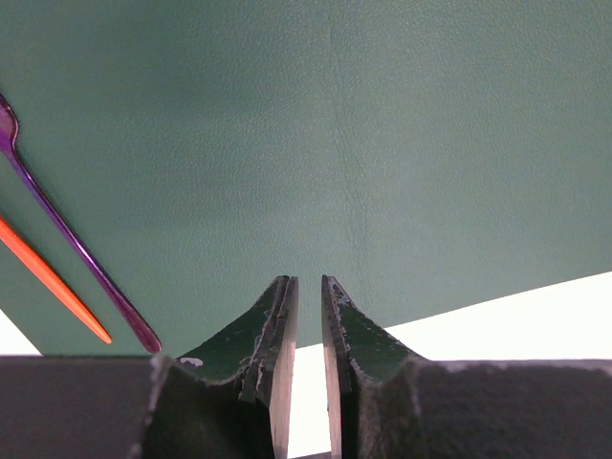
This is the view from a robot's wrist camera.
What distance separates point (x=33, y=135) from the camera? Give it in mm. Just the number.
Answer:
164
How far does the camera sit from point (x=436, y=217)? Give it in mm. Just the number.
Answer:
212
Could you check if point (x=207, y=272) is closer to the camera than 400 mm?
Answer:
Yep
Estimate the camera's range to point (x=534, y=333). Give it in mm. Just the number.
Answer:
284
Is point (x=393, y=250) more remote from the camera than point (x=342, y=85)?
Answer:
Yep
the camera and point (x=123, y=344) more than 160 mm apart?
Answer:
Yep
If you stretched a string from point (x=123, y=344) straight to point (x=33, y=135), how long would it be? Give it in mm. Just the number.
Answer:
121
